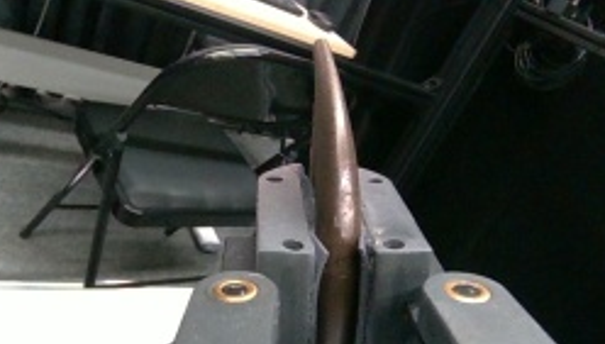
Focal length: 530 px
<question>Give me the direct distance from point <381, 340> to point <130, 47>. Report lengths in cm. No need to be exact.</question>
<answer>187 centimetres</answer>
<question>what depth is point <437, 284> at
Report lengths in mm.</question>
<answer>78 millimetres</answer>
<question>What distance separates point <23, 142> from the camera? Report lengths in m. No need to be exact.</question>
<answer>1.73 metres</answer>
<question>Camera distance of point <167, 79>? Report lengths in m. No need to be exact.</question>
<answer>0.85 metres</answer>
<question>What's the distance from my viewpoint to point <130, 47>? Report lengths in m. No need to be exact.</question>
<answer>1.80 metres</answer>
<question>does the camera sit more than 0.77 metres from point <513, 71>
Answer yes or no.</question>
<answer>yes</answer>
